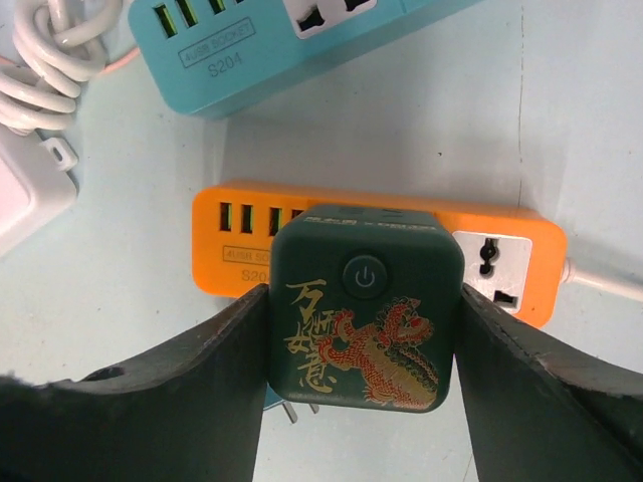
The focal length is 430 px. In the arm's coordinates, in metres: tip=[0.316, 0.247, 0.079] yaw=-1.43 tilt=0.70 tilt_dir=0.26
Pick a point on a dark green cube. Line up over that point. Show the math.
Dark green cube: pixel (368, 261)
Spot straight below the gripper: (362, 292)
Offset right in the picture ≈ 0.005 m
Offset up in the picture ≈ 0.018 m
Picture right, in the arm's axes = (cos(yaw), sin(yaw)) = (cos(-1.43), sin(-1.43)) = (0.140, -0.990)
Picture up, in the arm's axes = (-sin(yaw), cos(yaw)) = (0.990, 0.140)
Move = offset right × picture right + offset up × picture up = 0.005 × (0.140, -0.990) + 0.018 × (0.990, 0.140) = (0.019, -0.002) m
New position = tip + move = (0.316, 0.247) + (0.019, -0.002) = (0.335, 0.245) m
Length of the move = √(0.019² + (-0.002)²) = 0.019 m
Already lined up (within 0.02 m)? 0.019 < 0.02, so yes
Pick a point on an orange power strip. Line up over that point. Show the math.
Orange power strip: pixel (243, 210)
Spot straight below the gripper: (362, 292)
Offset right in the picture ≈ -0.055 m
Offset up in the picture ≈ 0.024 m
Picture right, in the arm's axes = (cos(yaw), sin(yaw)) = (cos(-1.43), sin(-1.43)) = (0.140, -0.990)
Picture up, in the arm's axes = (-sin(yaw), cos(yaw)) = (0.990, 0.140)
Move = offset right × picture right + offset up × picture up = -0.055 × (0.140, -0.990) + 0.024 × (0.990, 0.140) = (0.016, 0.058) m
New position = tip + move = (0.316, 0.247) + (0.016, 0.058) = (0.332, 0.305) m
Length of the move = √(0.016² + 0.058²) = 0.060 m
Already lined up (within 0.02 m)? 0.060 ≥ 0.02, so no
